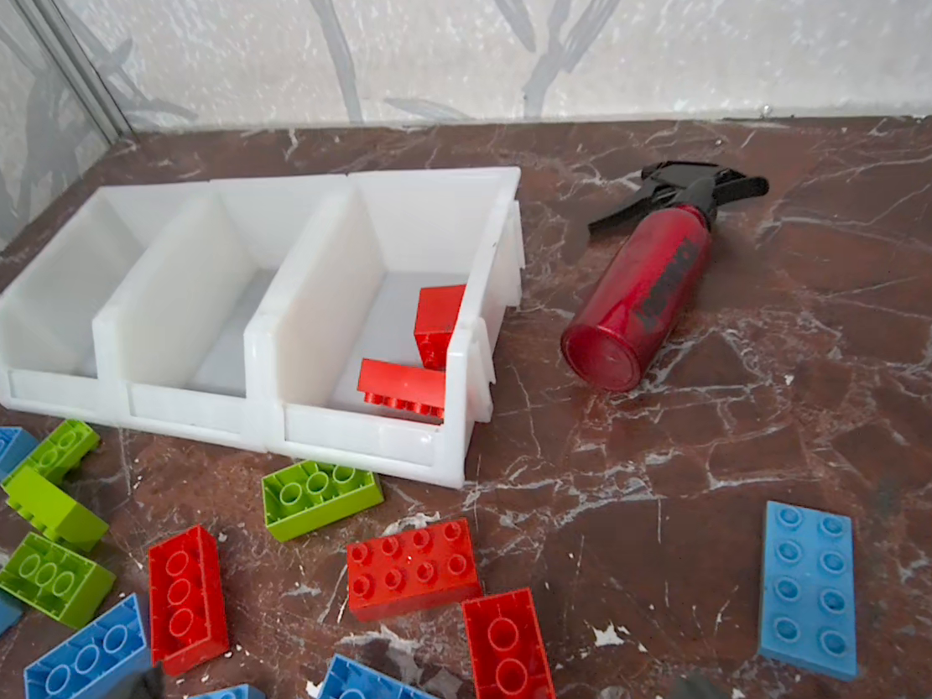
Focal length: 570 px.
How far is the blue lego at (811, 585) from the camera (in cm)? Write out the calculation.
True size ≈ 6.4 cm
Edge pixels: (808, 670), (814, 511)
Size in the image = √((814 − 808)² + (670 − 511)²) = 159 px
Distance from the camera = focal length × true size ÷ size in the image = 570 × 6.4 ÷ 159 = 22.9 cm
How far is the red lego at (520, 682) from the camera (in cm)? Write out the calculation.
True size ≈ 3.2 cm
Edge pixels: (476, 693), (550, 676)
Size in the image = √((550 − 476)² + (693 − 676)²) = 76 px
Distance from the camera = focal length × true size ÷ size in the image = 570 × 3.2 ÷ 76 = 24.0 cm
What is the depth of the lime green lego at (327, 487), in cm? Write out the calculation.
True size ≈ 6.2 cm
Edge pixels: (265, 513), (368, 471)
Size in the image = √((368 − 265)² + (513 − 471)²) = 111 px
Distance from the camera = focal length × true size ÷ size in the image = 570 × 6.2 ÷ 111 = 31.8 cm
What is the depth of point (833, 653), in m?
0.220
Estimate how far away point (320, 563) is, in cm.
31.4
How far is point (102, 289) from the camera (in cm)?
48.9
